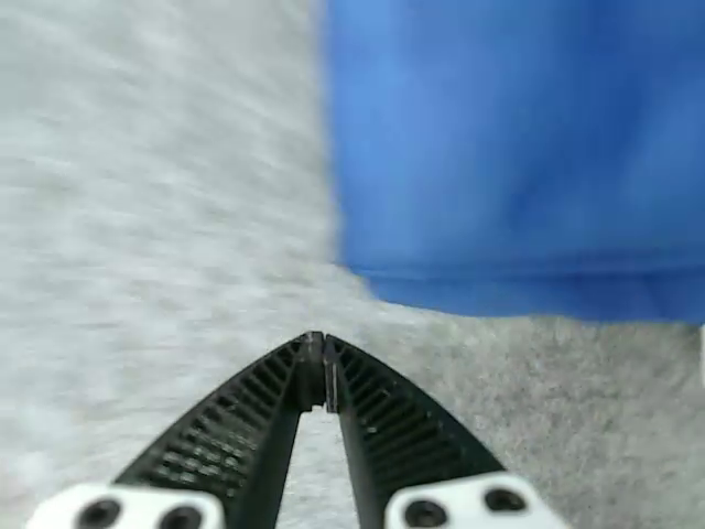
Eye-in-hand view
Of the point at (61,38) and the point at (202,311), which sits deeper in the scene? Tell me briefly.
The point at (202,311), I'd say.

What distance separates the point at (247,374) from the camera? Roughly is fine. Tell me briefly.
4 inches or so.

Determine the distance from the point at (495,182) to the point at (215,32). Roughly is fine. Tell me briefly.
Straight line: 3 inches.

Find the depth of the point at (495,182). Roughly is fine. Answer in a sentence.
That's 5 inches.

What's the depth of the point at (215,32) in this frame? Roughly is fine. Tell me briefly.
Roughly 5 inches from the viewpoint.

What's the range from the camera to the point at (599,267)? Roughly is fine. Tell me briefly.
Estimated at 6 inches.

